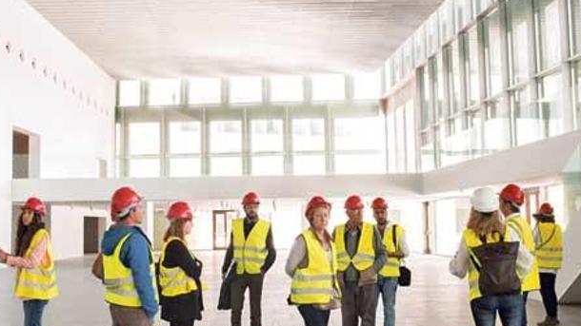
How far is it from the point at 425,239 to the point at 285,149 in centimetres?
1072

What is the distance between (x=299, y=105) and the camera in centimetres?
3898

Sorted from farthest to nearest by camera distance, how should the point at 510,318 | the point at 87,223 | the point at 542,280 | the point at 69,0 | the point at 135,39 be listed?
the point at 87,223 → the point at 135,39 → the point at 69,0 → the point at 542,280 → the point at 510,318

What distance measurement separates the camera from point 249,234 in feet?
21.8

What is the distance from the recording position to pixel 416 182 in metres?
26.2

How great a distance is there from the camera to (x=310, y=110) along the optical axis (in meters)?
38.9

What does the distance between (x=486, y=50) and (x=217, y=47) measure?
41.5ft

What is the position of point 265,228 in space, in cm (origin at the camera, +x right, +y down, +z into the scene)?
(-27, 71, 678)

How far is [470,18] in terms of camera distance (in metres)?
24.9

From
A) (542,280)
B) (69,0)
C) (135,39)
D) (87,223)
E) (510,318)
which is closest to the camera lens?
(510,318)

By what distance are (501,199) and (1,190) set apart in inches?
848

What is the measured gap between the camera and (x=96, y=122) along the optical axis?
1369 inches

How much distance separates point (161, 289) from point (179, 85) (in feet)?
116

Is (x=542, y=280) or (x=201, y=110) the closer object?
(x=542, y=280)

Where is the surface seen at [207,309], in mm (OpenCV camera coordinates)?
(-1454, 2559, 10868)

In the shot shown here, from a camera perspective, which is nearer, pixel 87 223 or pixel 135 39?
pixel 135 39

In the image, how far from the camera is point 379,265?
6.11m

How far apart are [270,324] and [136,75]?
29889 millimetres

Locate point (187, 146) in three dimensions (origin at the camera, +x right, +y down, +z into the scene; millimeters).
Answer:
(-6391, -995, 38863)

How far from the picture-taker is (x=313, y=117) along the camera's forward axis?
38843 millimetres

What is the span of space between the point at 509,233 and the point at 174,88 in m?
36.0

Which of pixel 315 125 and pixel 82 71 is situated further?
pixel 315 125

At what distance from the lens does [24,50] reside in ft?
81.7
